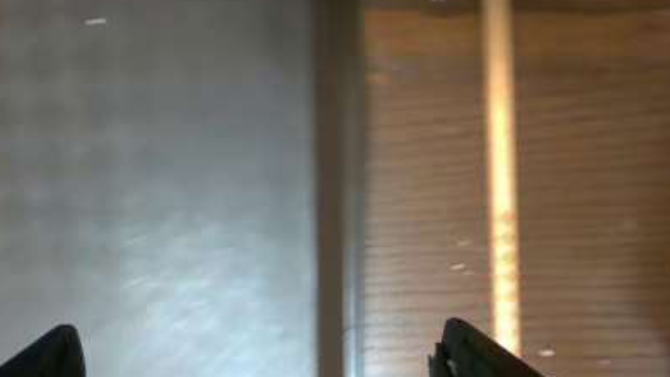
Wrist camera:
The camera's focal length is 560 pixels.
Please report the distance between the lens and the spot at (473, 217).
20.2 cm.

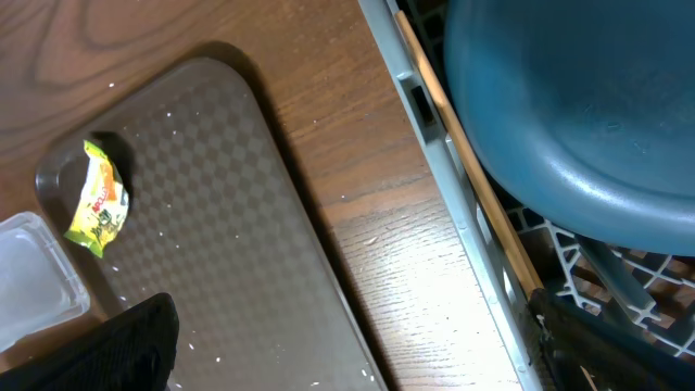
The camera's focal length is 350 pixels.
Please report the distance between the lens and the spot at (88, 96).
33.6 cm.

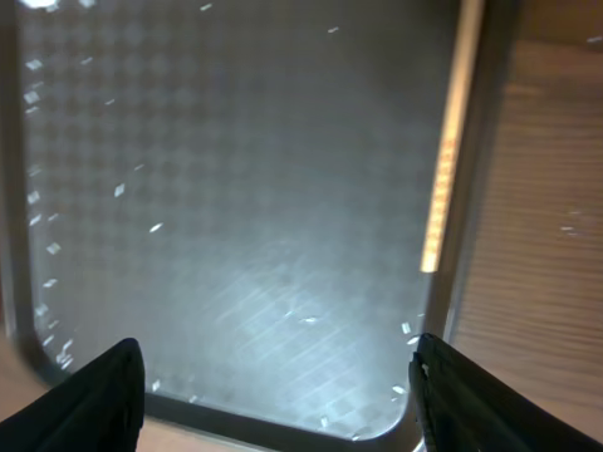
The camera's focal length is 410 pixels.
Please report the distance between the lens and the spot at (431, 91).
21.8 cm.

